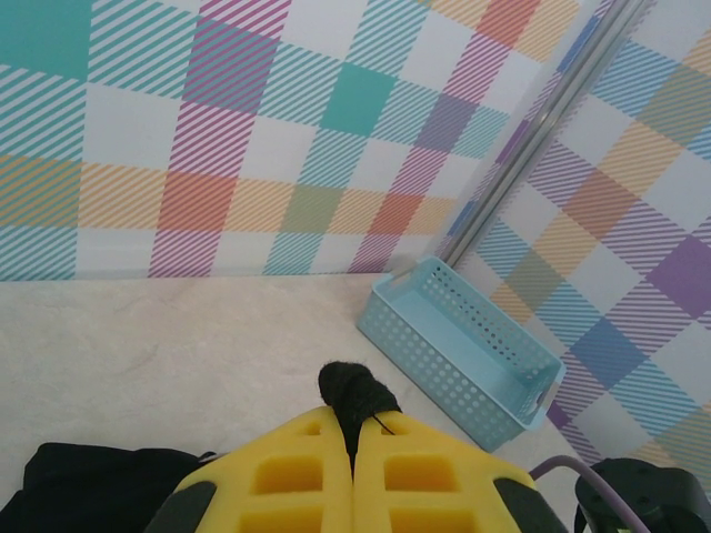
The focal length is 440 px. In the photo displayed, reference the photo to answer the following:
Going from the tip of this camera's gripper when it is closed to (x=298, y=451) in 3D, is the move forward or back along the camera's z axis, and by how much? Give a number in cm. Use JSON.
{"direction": "back", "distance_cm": 2.1}

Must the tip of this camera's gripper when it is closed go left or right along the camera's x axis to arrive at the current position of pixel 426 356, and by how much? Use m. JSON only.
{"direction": "right", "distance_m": 0.107}

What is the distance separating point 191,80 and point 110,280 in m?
0.281

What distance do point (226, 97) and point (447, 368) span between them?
43.9cm

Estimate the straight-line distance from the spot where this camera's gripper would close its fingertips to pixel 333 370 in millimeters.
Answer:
14

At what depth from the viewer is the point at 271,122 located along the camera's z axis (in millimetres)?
532

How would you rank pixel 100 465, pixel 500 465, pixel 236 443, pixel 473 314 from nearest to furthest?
1. pixel 500 465
2. pixel 100 465
3. pixel 236 443
4. pixel 473 314

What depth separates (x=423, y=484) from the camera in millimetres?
73

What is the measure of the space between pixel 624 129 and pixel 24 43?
2.563ft

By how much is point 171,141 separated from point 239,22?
0.147 metres

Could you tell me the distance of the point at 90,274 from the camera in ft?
1.822

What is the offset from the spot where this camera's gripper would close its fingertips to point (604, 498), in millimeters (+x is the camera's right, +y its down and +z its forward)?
(163, 112, 184)

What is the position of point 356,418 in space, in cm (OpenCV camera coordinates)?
(0.1, 2.9, 8.3)

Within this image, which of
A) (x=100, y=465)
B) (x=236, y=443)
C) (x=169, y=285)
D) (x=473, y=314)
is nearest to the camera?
(x=100, y=465)

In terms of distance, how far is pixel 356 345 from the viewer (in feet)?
2.167

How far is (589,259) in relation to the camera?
28.82 inches

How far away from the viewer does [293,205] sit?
0.642 metres

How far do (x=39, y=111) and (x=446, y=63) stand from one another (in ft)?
1.584

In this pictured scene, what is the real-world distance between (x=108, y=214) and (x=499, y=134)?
24.47 inches

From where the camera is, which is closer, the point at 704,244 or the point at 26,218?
the point at 26,218

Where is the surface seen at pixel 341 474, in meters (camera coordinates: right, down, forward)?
(-0.001, 0.031, 0.065)

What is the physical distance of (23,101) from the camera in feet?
1.303

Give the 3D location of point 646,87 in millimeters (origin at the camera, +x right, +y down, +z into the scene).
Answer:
(454, -276, 659)

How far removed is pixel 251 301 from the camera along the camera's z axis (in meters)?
0.641

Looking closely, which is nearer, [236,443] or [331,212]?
[236,443]

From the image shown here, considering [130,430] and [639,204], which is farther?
[639,204]

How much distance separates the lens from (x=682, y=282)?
0.630 m
